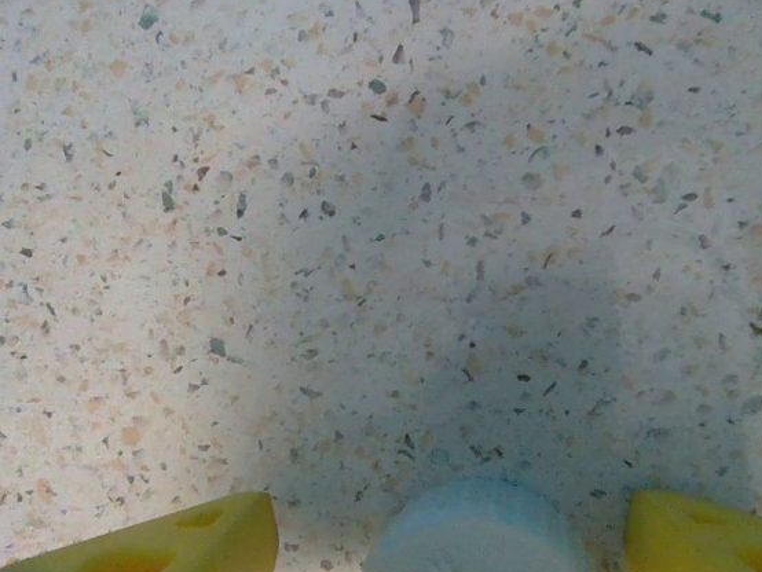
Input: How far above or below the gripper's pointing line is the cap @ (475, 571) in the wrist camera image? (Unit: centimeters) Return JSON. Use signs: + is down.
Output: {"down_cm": 1}
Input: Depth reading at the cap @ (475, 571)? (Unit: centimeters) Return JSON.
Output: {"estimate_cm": 9}
